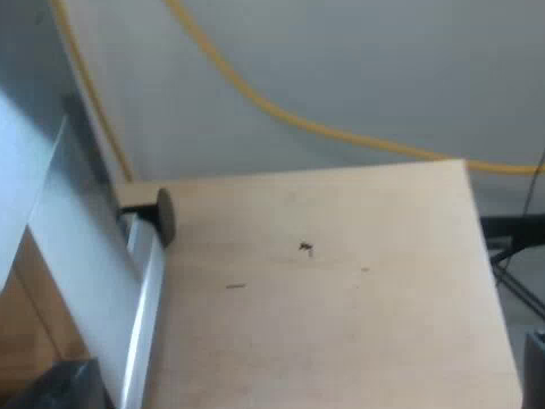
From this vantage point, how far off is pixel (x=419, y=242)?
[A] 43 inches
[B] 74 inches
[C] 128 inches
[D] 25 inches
D

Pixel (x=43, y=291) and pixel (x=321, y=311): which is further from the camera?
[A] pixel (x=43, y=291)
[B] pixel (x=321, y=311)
B

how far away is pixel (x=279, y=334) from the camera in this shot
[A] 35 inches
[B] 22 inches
B

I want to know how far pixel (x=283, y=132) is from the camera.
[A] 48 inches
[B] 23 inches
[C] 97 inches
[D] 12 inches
A

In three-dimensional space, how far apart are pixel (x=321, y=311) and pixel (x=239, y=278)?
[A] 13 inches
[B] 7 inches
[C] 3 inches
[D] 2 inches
C

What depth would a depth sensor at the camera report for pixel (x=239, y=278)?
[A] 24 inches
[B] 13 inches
A

